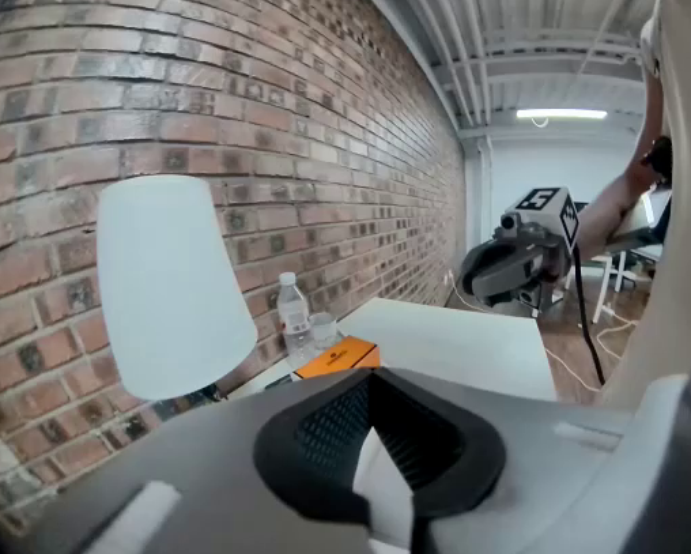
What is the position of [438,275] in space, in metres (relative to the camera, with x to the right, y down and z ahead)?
(0.832, -0.009, 1.718)

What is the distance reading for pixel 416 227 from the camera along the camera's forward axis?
3.983ft

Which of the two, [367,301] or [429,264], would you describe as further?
[429,264]

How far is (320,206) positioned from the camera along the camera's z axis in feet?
1.887

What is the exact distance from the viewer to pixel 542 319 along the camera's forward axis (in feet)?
5.165

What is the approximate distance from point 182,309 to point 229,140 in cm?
38.4

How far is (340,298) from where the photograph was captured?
0.684 meters

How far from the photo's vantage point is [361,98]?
0.669 metres

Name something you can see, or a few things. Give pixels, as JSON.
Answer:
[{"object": "ceiling strip light", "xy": [561, 115]}]

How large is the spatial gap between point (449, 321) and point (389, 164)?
2.497ft

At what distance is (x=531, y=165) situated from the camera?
90.81 inches

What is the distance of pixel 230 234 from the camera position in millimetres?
392

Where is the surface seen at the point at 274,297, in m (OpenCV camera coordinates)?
(-0.172, 0.049, 0.483)

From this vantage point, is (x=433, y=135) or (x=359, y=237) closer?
(x=359, y=237)

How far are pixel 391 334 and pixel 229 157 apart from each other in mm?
608

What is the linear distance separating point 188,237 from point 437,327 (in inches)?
24.72

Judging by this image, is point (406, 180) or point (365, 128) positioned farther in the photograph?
point (406, 180)

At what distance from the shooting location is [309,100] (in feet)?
1.603
